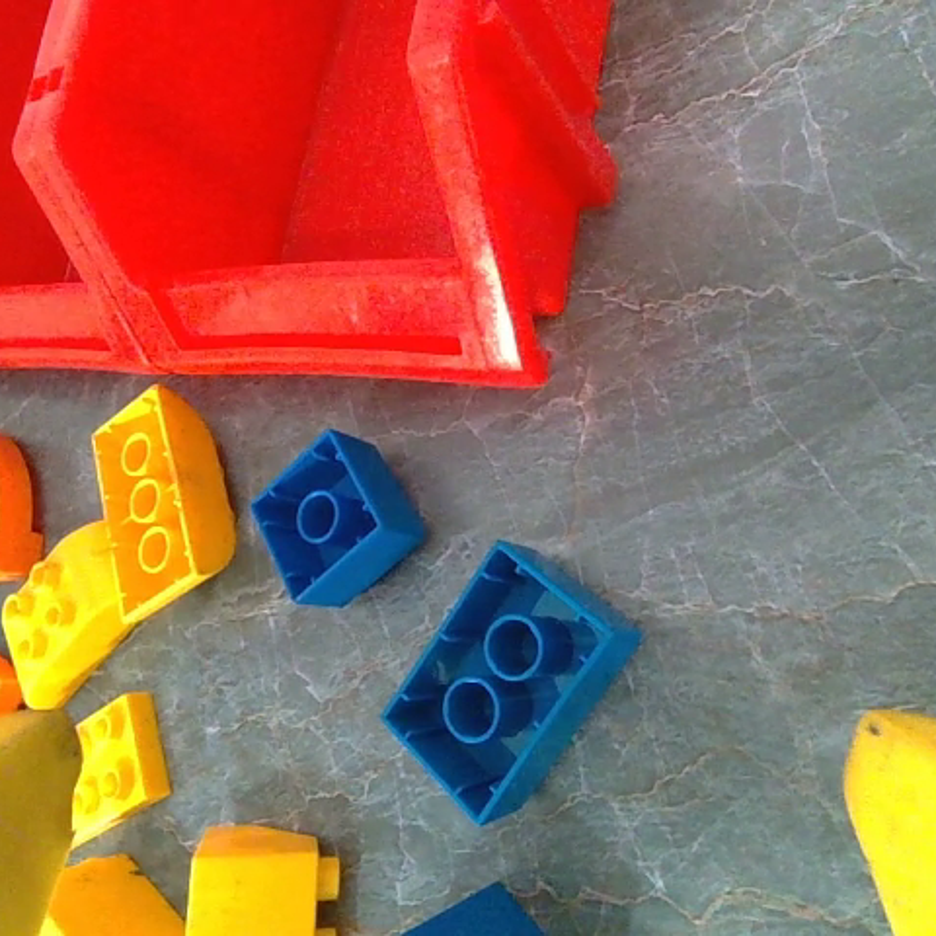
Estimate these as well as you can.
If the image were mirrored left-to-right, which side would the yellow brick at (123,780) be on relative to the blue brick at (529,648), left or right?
right

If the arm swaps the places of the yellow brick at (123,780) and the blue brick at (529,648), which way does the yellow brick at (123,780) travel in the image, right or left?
right

